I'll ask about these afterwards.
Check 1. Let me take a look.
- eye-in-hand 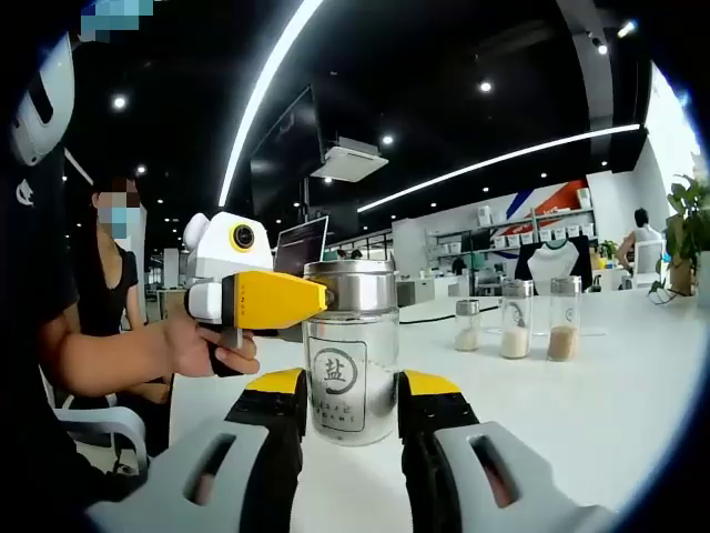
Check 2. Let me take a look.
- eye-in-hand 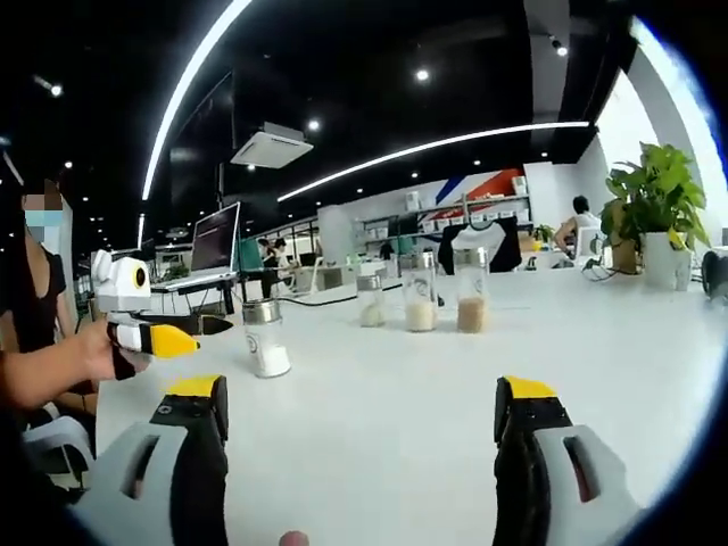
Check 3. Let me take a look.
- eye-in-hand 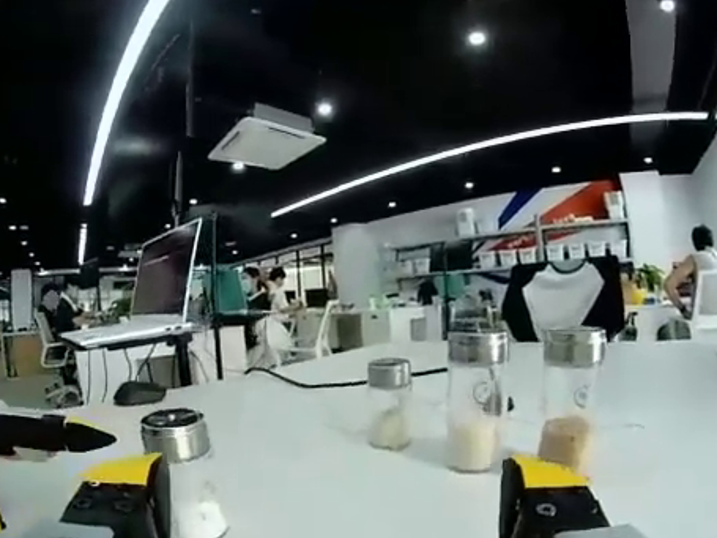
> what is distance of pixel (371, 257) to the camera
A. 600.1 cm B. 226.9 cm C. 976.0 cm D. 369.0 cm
A
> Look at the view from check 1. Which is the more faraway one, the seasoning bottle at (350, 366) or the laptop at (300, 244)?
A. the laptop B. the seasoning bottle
A
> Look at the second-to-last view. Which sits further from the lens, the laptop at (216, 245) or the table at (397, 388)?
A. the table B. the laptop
B
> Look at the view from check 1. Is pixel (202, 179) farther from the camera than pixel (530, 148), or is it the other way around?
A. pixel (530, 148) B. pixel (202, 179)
B
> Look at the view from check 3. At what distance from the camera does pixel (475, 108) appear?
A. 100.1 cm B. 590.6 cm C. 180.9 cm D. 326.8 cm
D
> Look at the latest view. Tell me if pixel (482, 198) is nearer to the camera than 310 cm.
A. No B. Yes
A
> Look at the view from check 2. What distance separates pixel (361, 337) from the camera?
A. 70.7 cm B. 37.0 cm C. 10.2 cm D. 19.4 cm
B
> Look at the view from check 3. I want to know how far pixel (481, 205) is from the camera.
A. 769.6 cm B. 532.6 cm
B
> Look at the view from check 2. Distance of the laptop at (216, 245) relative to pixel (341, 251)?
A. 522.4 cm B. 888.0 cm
A
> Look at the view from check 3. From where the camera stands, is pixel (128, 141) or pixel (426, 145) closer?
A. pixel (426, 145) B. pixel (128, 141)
B
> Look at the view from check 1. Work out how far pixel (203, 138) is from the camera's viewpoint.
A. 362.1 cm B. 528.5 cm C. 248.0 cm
C
